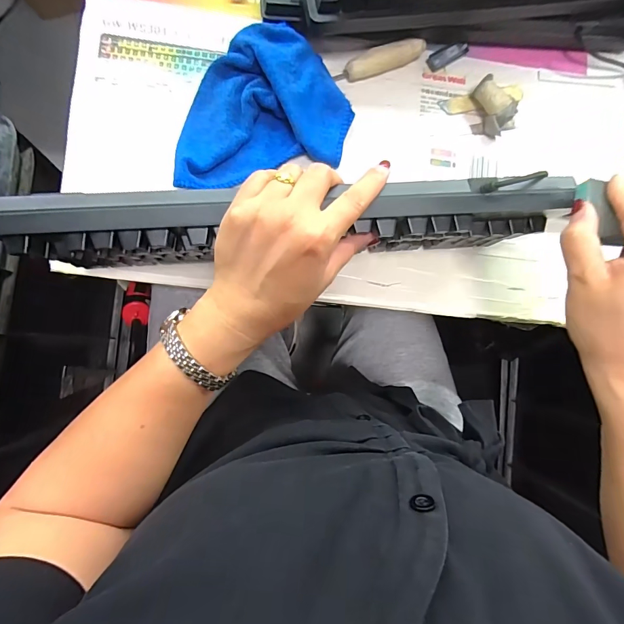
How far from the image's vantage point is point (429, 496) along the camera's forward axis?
0.197 meters

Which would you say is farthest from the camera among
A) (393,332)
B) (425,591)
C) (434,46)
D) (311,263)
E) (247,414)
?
(393,332)

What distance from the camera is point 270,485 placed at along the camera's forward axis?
213 millimetres

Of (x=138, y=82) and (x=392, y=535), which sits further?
(x=138, y=82)

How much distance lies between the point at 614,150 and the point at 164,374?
553mm

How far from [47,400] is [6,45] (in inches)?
47.07

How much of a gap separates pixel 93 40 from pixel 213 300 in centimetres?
34.6

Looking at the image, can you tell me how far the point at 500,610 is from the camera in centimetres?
15.9

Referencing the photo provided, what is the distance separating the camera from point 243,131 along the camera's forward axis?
0.394 metres

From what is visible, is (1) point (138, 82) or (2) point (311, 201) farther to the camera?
(1) point (138, 82)

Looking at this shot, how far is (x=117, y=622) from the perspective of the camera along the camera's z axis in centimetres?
15.2

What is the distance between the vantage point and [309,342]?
1.095 m

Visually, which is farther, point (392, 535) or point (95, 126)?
point (95, 126)

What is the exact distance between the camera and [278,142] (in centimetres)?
41.7

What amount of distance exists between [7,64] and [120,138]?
44.43 inches

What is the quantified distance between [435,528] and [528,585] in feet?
0.151

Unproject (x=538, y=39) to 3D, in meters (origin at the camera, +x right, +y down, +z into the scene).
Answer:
(0.266, -0.320, 0.447)

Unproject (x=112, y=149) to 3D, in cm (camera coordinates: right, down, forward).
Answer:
(-21.5, -17.5, 41.1)

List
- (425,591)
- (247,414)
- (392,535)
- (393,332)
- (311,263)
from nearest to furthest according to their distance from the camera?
(425,591)
(392,535)
(311,263)
(247,414)
(393,332)

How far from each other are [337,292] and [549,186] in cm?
21.2

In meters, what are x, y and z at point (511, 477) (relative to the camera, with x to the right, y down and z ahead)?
(0.389, 0.321, 0.741)

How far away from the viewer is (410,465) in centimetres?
22.9

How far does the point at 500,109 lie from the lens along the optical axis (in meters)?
0.420
